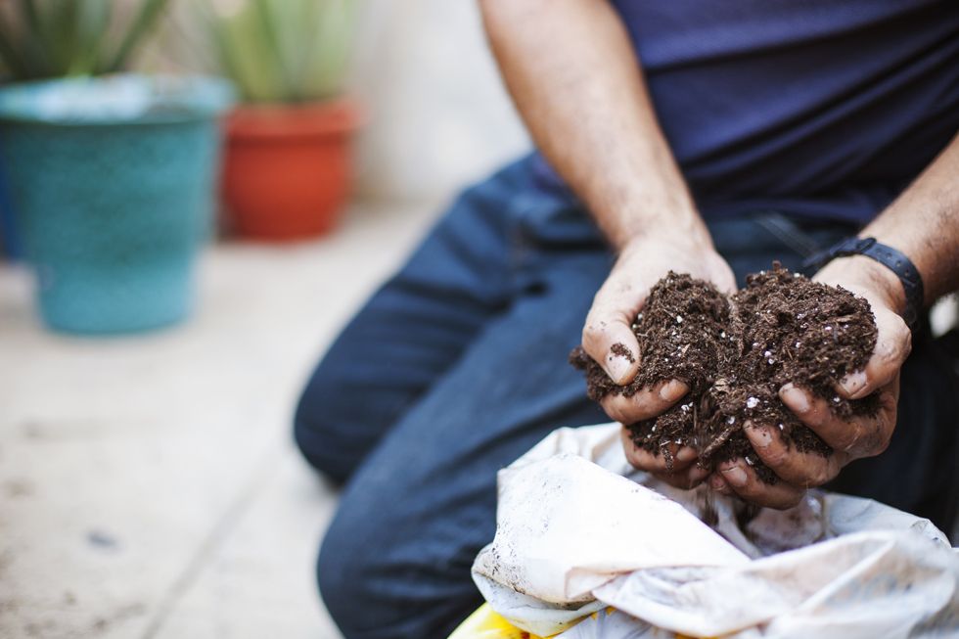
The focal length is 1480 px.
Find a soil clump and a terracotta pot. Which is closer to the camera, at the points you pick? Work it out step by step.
Soil clump: pixel (740, 360), depth ~ 94.9 cm
Terracotta pot: pixel (289, 167), depth ~ 238.4 cm
Comparison: 94.9 < 238.4
Closer to the camera: soil clump
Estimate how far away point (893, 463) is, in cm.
116.3
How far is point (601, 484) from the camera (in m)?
0.926
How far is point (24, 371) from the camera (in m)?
1.784
